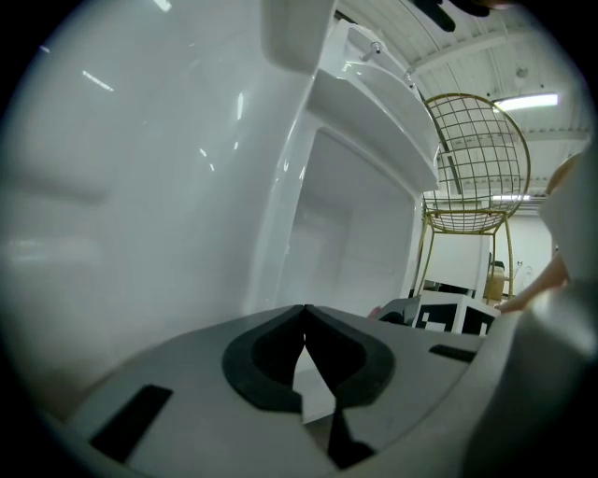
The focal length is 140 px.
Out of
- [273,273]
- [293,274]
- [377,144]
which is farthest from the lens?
[293,274]

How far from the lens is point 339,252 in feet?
1.152

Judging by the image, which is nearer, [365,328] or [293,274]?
[365,328]

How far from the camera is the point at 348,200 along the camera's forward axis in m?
0.309

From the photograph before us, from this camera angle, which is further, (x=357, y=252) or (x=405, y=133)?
(x=357, y=252)

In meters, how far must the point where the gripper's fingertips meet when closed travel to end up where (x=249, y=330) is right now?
0.056

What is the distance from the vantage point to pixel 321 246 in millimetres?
331

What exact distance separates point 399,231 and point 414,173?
11.3 cm

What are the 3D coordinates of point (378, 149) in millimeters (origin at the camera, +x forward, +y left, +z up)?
(166, -110, 124)

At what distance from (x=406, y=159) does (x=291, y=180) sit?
192 millimetres

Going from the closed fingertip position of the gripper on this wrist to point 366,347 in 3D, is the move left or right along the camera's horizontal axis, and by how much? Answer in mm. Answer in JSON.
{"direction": "right", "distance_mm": 22}

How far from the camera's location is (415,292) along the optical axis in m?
0.824

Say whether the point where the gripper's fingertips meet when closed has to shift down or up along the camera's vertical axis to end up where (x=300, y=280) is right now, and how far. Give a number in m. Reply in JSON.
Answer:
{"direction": "down", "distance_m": 0.046}

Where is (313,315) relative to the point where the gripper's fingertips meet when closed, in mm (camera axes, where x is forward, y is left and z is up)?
(-20, -1, -1)

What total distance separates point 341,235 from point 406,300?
214 millimetres

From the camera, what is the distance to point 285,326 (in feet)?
0.261

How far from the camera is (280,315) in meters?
0.089

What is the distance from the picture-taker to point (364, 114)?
12.6cm

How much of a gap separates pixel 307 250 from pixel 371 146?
0.771 feet

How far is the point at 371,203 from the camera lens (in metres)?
0.295

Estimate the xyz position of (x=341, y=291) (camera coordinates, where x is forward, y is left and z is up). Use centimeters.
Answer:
(34.8, -10.5, -14.4)

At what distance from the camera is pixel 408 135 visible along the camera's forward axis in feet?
0.455

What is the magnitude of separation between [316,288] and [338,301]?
0.079m

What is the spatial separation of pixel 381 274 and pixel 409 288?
2.44 inches

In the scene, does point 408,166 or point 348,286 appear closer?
point 408,166

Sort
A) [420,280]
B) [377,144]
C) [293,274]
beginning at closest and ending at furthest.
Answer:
[377,144], [293,274], [420,280]

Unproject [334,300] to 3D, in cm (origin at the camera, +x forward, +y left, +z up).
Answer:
(35.2, -9.0, -17.0)
